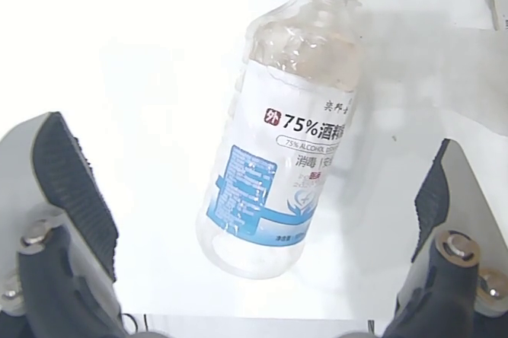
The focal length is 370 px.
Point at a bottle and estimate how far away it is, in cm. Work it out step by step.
Pixel: (291, 106)
Edges: (235, 95), (346, 125)
Size in pixels = √((346 - 235)² + (125 - 95)²) = 115 px
Actual size ≈ 5.7 cm
Depth = focal length · actual size / size in pixels = 370 · 5.7 / 115 = 18.3 cm
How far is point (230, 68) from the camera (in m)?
0.23
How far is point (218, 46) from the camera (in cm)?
23.2
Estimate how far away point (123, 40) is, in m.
0.24
